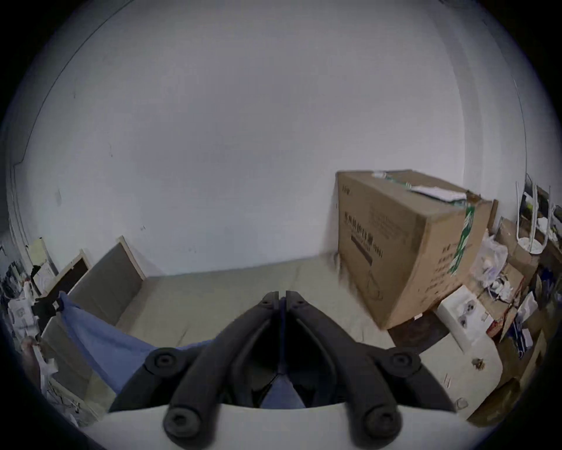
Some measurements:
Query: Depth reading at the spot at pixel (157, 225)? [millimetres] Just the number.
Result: 872
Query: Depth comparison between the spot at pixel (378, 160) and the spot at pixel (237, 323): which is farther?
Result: spot at pixel (378, 160)
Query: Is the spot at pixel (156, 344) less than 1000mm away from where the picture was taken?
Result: yes
